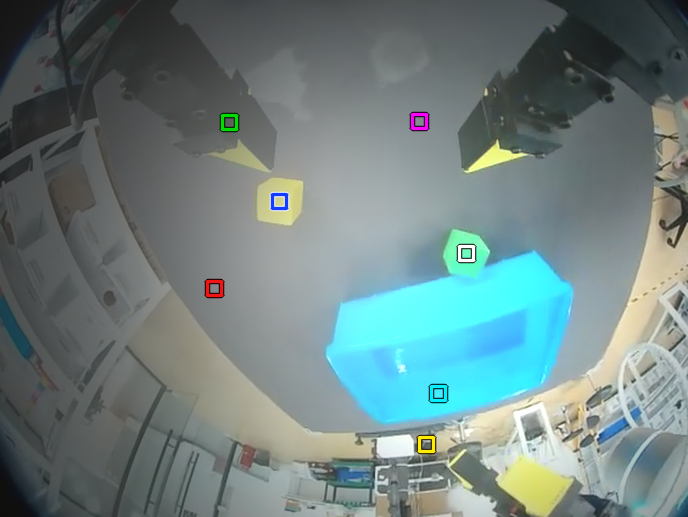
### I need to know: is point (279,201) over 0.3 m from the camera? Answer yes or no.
no

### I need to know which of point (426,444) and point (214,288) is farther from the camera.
point (426,444)

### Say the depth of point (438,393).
0.288 m

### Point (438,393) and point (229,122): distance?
0.349 m

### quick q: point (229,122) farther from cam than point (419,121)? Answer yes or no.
no

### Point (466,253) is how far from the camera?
0.198 m

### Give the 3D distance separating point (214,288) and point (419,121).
0.276 m

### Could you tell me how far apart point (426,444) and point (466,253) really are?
3.044 m

